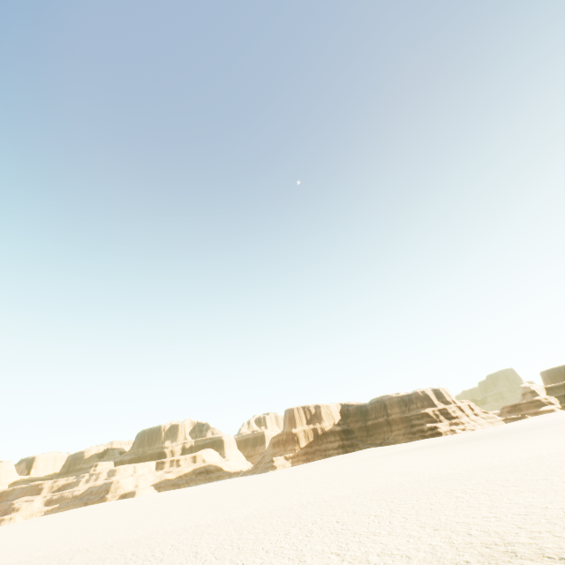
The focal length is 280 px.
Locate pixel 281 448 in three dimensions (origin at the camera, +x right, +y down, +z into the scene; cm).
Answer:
(-36, 4515, 7706)

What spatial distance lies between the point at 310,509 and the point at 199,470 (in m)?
87.3

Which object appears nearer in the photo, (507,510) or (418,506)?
(507,510)

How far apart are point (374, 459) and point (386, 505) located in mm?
29705

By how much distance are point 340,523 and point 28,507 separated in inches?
3853

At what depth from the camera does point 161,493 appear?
61250 millimetres

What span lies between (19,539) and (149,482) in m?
63.9

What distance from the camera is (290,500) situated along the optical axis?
1109cm

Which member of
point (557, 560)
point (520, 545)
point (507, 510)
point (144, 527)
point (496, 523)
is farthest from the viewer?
point (144, 527)

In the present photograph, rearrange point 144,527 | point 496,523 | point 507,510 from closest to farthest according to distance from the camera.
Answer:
point 496,523, point 507,510, point 144,527

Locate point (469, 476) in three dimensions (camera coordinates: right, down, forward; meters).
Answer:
(5.49, 5.70, 8.31)

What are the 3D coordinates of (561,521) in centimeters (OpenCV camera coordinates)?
(356, 305, 360)

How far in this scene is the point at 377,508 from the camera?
654 centimetres

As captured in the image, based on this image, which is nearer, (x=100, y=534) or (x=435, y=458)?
(x=100, y=534)

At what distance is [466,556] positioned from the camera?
10.3ft

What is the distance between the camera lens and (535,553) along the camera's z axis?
2918mm

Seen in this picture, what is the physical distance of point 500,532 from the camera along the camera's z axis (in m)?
3.63

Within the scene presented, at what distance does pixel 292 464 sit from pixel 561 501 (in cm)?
8037

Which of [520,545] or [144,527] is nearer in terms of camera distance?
[520,545]

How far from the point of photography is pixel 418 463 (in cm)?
1545

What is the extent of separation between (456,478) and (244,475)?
80300 mm

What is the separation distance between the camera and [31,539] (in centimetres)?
1703

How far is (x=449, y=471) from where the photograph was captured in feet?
32.9
